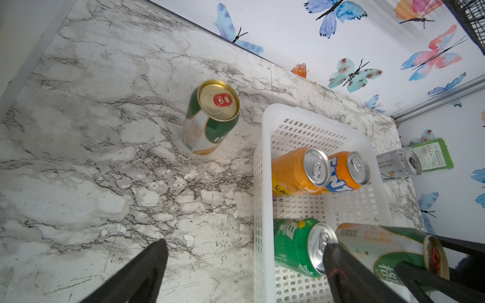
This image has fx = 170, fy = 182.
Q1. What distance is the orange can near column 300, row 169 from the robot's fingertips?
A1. Roughly 0.154 metres.

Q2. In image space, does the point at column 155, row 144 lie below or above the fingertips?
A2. Above.

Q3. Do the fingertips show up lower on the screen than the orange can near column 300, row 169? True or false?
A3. True.

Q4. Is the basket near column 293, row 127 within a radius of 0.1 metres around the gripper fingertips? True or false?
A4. False.

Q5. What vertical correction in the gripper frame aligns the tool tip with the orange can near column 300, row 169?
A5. 0.031 metres down.

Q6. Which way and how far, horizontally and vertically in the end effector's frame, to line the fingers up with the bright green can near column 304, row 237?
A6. 0.070 metres right / 0.085 metres down.

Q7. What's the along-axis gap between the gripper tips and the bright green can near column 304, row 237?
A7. Roughly 0.076 metres.

